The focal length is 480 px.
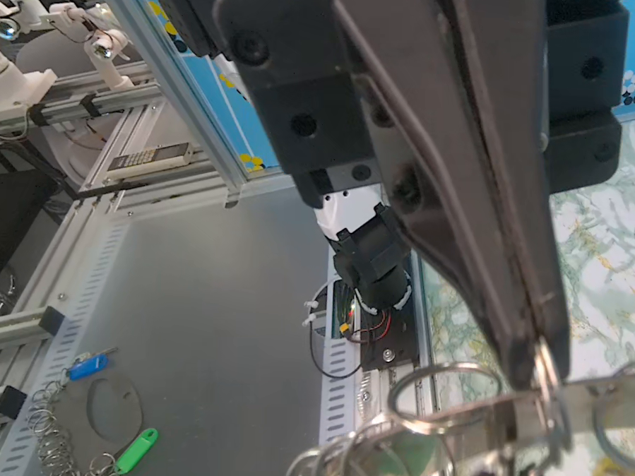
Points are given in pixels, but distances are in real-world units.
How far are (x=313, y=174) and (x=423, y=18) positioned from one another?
2.68 inches

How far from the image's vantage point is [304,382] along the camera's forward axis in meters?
0.615

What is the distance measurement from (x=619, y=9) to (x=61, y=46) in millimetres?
1533

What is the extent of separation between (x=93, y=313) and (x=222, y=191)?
0.794 feet

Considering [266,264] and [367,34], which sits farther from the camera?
[266,264]

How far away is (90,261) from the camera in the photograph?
2.991ft

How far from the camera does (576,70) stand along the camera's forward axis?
0.117 m

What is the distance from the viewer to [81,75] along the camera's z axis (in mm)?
1344

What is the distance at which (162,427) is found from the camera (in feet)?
2.150

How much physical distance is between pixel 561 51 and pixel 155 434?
2.084 feet

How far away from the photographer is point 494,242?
7.6 cm

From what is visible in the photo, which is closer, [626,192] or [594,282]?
[594,282]

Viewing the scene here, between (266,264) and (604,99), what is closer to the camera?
(604,99)

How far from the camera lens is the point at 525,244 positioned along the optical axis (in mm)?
71

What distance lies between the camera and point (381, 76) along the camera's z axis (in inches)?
3.77

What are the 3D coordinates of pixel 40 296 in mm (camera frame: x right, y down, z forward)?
(-372, 77, 895)

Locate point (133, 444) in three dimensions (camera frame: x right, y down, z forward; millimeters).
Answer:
(-187, 217, 652)

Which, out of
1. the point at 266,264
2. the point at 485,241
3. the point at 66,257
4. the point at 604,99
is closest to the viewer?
the point at 485,241

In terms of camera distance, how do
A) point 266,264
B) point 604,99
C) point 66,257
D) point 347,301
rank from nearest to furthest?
1. point 604,99
2. point 347,301
3. point 266,264
4. point 66,257

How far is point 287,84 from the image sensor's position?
0.428 feet

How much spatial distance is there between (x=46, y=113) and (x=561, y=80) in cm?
134.8

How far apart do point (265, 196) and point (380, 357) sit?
0.380 m

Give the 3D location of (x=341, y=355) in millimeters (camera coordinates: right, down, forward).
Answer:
(35, 136, 618)
